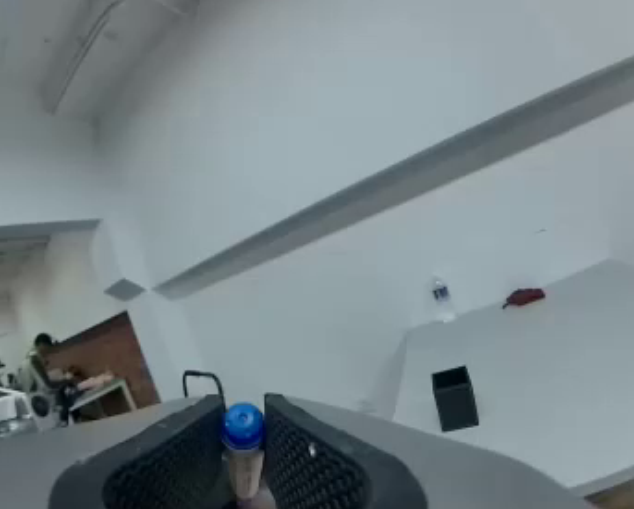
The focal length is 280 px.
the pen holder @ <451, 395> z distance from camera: 0.587 metres.
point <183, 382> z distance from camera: 1.583 metres.
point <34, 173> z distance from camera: 1.224 metres.
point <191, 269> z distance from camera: 1.603 metres.
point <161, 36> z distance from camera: 1.436 metres.
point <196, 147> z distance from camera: 1.448 metres.
